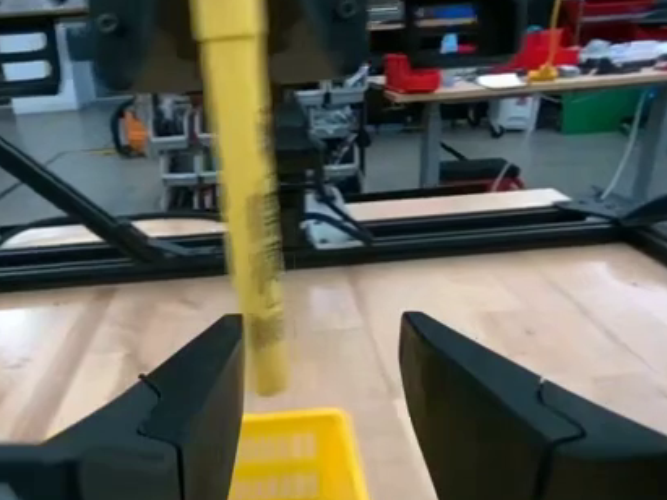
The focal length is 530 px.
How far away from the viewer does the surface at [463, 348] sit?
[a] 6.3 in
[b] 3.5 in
b
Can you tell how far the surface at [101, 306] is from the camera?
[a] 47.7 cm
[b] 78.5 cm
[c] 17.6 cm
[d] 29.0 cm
a
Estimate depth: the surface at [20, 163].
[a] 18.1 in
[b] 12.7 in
a
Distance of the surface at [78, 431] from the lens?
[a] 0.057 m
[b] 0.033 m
a
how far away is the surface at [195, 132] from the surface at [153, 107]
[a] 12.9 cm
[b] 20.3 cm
b
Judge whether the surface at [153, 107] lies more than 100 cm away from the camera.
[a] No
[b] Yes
b
